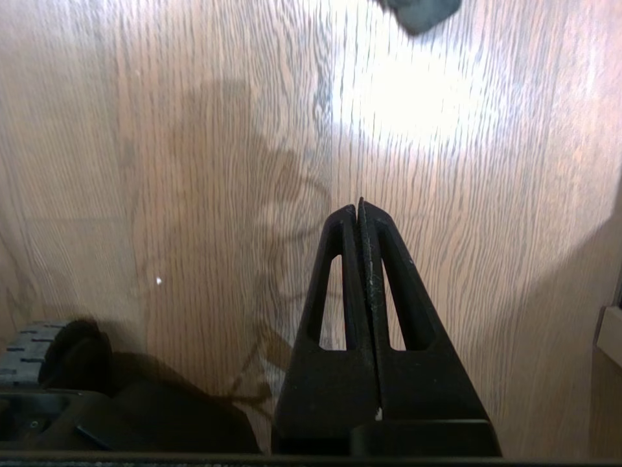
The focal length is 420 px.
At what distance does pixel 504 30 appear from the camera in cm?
45.4

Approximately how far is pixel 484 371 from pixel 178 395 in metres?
0.41

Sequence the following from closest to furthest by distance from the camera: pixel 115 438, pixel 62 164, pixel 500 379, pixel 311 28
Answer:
pixel 115 438
pixel 311 28
pixel 62 164
pixel 500 379

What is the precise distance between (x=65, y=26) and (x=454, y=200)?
48.6 centimetres

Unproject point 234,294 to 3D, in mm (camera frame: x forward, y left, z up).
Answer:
(548, 99, -79)

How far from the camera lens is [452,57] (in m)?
0.46

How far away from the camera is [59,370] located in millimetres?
469

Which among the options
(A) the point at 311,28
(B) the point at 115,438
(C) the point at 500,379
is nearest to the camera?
(B) the point at 115,438

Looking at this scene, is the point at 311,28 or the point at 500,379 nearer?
the point at 311,28

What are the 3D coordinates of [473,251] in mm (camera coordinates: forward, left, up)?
(524, -208, -23)

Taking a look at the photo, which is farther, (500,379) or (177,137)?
(500,379)

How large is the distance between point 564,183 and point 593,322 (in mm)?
200

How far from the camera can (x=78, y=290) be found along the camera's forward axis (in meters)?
0.55

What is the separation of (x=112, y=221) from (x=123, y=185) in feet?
0.16

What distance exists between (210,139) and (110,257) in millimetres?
202

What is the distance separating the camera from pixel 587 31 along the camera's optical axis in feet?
1.48

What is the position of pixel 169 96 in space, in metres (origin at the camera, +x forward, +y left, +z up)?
(0.479, 0.162, 0.157)

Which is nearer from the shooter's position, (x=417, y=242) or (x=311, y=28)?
(x=311, y=28)

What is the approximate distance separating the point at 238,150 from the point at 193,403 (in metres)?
0.32

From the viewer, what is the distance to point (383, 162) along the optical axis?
495mm

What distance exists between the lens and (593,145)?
0.48m

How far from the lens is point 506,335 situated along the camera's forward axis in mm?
555

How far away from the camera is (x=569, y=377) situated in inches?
22.41
